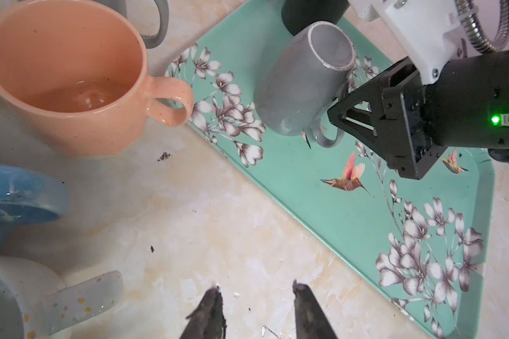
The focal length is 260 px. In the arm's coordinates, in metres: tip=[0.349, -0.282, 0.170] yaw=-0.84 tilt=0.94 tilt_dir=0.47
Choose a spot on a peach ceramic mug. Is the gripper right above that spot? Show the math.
Peach ceramic mug: pixel (63, 59)
Where the gripper would land: (194, 292)
Error right in the image ≈ -0.128 m
Error up in the image ≈ 0.166 m
Image right, in the arm's axes = (cos(yaw), sin(yaw)) = (cos(-0.84), sin(-0.84)) = (0.667, -0.745)
Image up, in the arm's axes = (-sin(yaw), cos(yaw)) = (0.745, 0.667)
Move = error right × image right + error up × image up = -0.128 × (0.667, -0.745) + 0.166 × (0.745, 0.667) = (0.038, 0.206) m
Target = tip + move = (0.349, -0.282) + (0.038, 0.206) = (0.387, -0.076) m
Distance to move = √(0.038² + 0.206²) = 0.209 m
Lined up (within 0.02 m)? 0.209 ≥ 0.02, so no
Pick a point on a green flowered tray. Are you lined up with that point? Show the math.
Green flowered tray: pixel (405, 230)
Where the gripper would land: (194, 292)
Error right in the image ≈ 0.256 m
Error up in the image ≈ 0.061 m
Image right, in the arm's axes = (cos(yaw), sin(yaw)) = (cos(-0.84), sin(-0.84)) = (0.667, -0.745)
Image up, in the arm's axes = (-sin(yaw), cos(yaw)) = (0.745, 0.667)
Move = error right × image right + error up × image up = 0.256 × (0.667, -0.745) + 0.061 × (0.745, 0.667) = (0.216, -0.150) m
Target = tip + move = (0.349, -0.282) + (0.216, -0.150) = (0.565, -0.432) m
Distance to move = √(0.216² + (-0.150)²) = 0.263 m
Lined up (within 0.02 m)? 0.263 ≥ 0.02, so no
